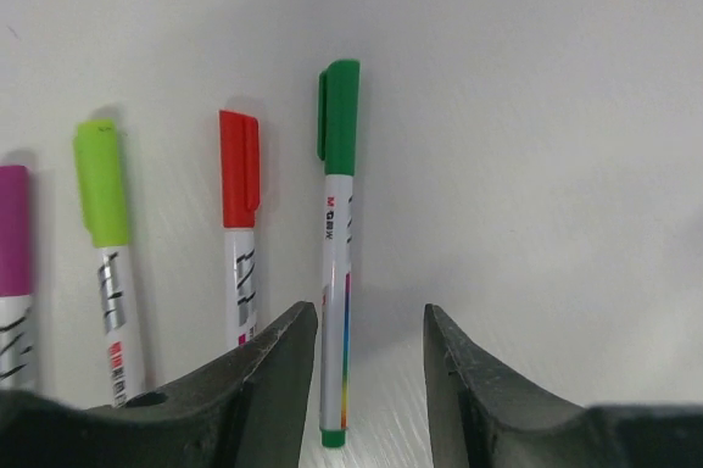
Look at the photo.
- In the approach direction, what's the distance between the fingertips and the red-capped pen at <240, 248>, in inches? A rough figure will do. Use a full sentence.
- For the fingertips to be even with the red-capped pen at <240, 248>, the arm must advance 1 in.
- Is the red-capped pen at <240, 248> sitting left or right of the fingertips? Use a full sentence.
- Relative to the end effector, the red-capped pen at <240, 248> falls on the left.
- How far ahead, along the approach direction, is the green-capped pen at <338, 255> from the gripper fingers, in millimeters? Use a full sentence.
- Looking down the gripper's axis, the fingertips are behind the green-capped pen at <338, 255> by 32 mm.
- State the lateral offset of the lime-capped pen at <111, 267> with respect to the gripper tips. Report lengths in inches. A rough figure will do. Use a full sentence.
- The arm's lateral step to align the jaws with the lime-capped pen at <111, 267> is 4 in left.
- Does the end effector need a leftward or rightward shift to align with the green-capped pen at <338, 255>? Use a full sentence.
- In the photo, the green-capped pen at <338, 255> is found to the left of the gripper.
